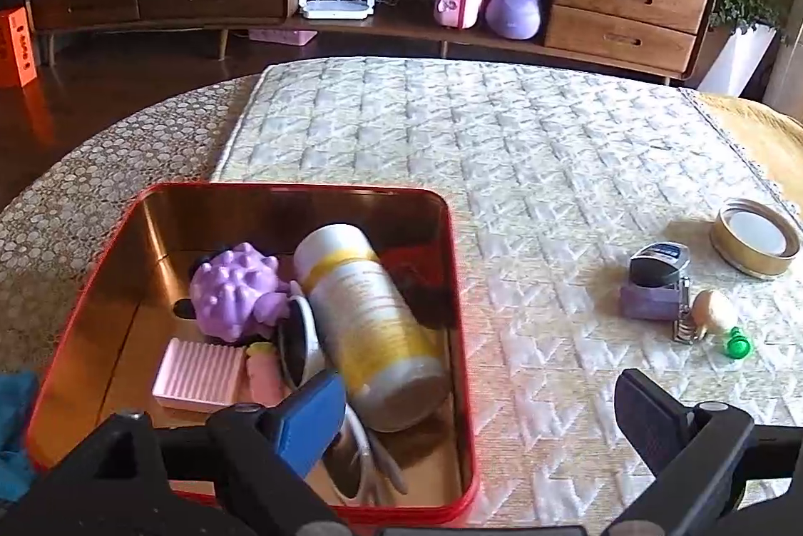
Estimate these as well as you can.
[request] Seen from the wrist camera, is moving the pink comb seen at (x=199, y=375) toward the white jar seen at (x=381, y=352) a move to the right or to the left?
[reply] right
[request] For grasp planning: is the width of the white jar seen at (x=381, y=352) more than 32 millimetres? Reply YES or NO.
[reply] YES.
